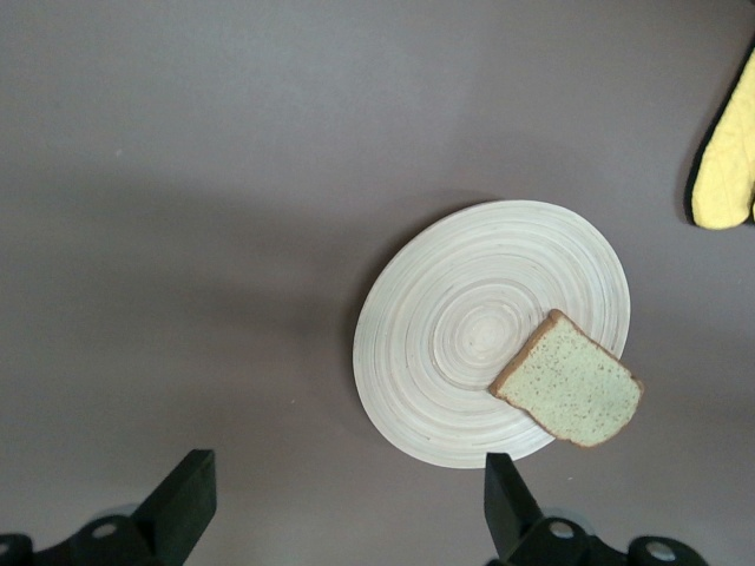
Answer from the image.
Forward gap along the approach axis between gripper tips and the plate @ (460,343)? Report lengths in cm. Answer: 32.4 cm.
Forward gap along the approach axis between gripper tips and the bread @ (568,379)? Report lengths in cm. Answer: 31.9 cm.
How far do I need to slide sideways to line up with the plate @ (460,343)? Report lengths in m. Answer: Right 0.095 m.
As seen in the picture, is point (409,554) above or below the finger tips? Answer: Below.
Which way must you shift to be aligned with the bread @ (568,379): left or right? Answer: Right.
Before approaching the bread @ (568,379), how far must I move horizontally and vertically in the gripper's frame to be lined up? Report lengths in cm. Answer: Right 21.0 cm / down 6.3 cm.
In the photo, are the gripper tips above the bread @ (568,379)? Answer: No.
